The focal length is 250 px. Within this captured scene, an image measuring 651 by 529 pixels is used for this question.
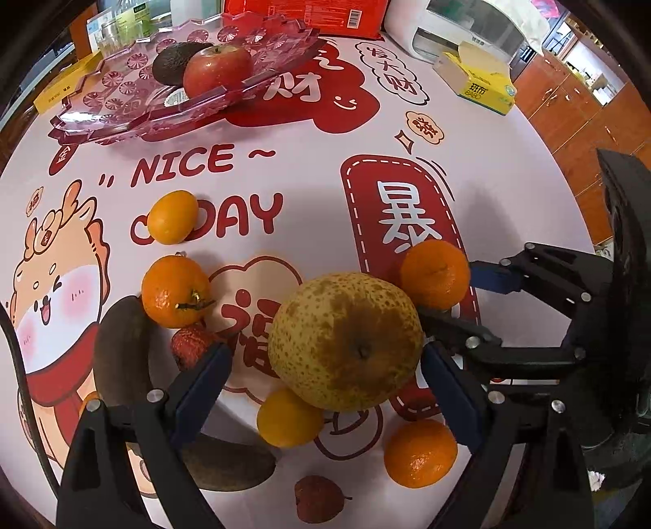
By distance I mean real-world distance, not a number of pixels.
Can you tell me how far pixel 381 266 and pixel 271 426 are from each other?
0.390 feet

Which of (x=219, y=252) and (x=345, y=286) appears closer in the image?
(x=345, y=286)

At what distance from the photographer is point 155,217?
12.2 cm

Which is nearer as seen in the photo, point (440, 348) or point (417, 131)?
point (440, 348)

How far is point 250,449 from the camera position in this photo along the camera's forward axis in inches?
4.22

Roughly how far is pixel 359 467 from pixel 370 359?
0.315ft

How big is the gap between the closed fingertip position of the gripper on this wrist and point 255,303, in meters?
0.046

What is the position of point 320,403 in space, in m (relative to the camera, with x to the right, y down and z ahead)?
(-0.001, 0.052, 0.093)

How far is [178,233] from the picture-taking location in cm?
13.0

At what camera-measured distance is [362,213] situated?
175mm

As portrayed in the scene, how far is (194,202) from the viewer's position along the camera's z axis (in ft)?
0.449

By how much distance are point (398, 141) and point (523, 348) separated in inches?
8.09

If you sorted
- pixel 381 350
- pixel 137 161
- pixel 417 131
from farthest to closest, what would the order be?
pixel 417 131 > pixel 137 161 > pixel 381 350

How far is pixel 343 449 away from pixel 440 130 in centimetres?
32.1

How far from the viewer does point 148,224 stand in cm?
12.4

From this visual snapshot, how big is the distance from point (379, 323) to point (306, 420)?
0.199 ft

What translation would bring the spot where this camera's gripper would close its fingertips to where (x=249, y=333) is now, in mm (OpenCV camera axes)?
(-43, -2, 7)

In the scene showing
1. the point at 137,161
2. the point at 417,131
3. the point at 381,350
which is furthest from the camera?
the point at 417,131

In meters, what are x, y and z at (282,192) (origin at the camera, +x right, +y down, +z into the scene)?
(-0.030, -0.059, 0.169)

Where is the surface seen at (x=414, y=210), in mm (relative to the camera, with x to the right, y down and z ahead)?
(72, -52, 186)

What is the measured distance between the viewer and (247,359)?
13.3 centimetres

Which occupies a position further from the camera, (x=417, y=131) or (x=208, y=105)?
(x=417, y=131)

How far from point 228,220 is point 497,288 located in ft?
0.600

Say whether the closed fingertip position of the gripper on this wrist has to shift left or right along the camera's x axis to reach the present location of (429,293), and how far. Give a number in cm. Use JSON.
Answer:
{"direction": "right", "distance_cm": 6.1}

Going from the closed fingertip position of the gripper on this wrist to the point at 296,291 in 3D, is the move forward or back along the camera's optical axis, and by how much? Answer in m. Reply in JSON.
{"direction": "back", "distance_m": 0.025}

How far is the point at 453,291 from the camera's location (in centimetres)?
13.1

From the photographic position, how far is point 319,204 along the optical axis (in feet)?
0.561
